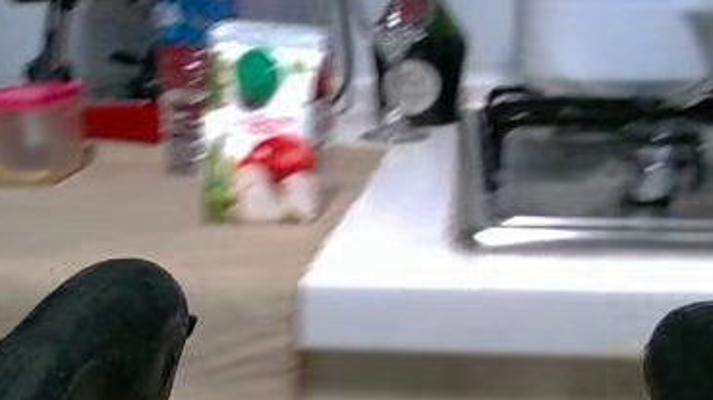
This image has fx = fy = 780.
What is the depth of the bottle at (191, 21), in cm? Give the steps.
Actual span ≈ 5.4 cm
Opposite edges: (153, 26), (228, 18)
Apparent span = sqrt((228 - 153)^2 + (26 - 18)^2) = 75 px
Distance = focal length * actual span / apparent span = 780 * 5.4 / 75 = 56.2 cm
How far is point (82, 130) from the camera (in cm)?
63.2
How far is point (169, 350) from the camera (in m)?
0.099
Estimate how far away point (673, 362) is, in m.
0.097
